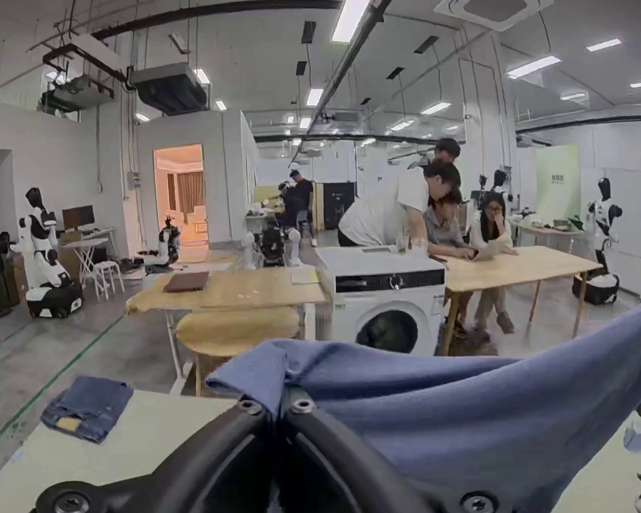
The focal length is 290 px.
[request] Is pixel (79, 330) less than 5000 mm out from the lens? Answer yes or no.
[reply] Yes
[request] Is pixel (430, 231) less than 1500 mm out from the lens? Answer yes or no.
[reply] No
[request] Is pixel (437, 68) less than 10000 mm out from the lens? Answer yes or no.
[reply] Yes
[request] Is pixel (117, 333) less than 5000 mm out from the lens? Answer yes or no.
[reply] Yes
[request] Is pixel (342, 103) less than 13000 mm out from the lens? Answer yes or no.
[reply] Yes
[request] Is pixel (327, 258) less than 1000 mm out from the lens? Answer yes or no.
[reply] No
